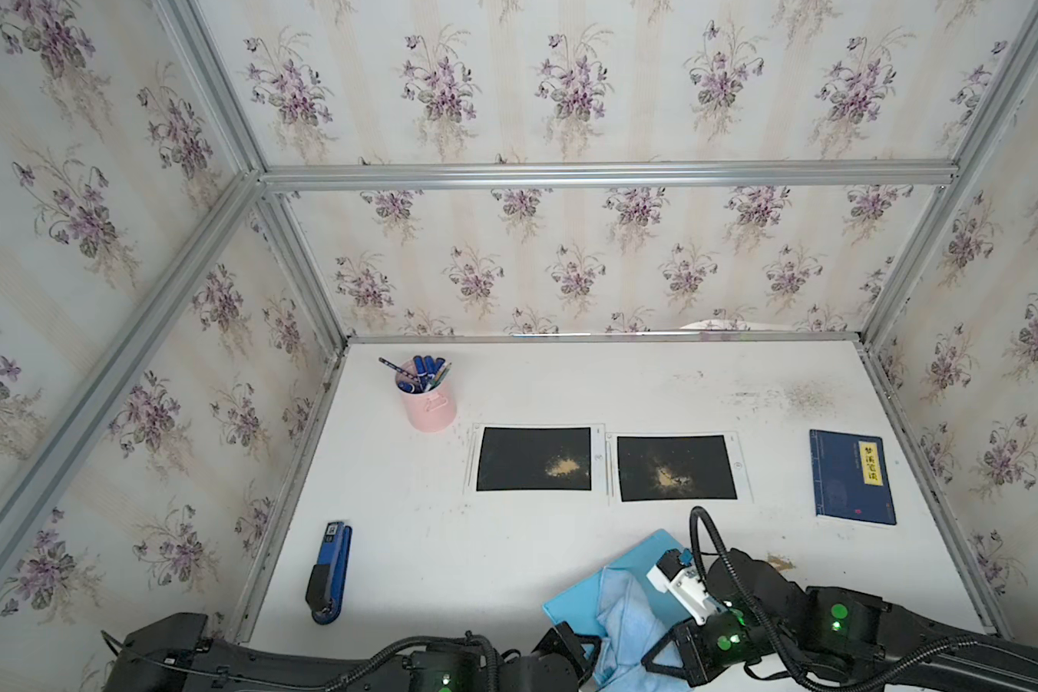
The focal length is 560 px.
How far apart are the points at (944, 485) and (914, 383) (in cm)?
20.9
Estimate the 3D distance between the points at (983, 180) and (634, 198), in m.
0.596
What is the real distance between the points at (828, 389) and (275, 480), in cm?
109.5
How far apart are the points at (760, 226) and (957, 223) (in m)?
0.341
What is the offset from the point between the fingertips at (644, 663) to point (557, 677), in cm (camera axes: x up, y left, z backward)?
6.2, 10.1, 15.8
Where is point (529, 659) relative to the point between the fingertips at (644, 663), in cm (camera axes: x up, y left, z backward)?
8.5, 12.7, 16.9
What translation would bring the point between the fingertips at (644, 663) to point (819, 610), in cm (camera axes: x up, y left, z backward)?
11.8, -16.7, 13.3
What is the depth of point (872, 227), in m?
1.093
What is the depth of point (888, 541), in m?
0.939
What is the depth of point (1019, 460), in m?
0.884
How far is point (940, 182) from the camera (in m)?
0.983
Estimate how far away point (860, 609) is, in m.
0.558
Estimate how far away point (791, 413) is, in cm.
111.5
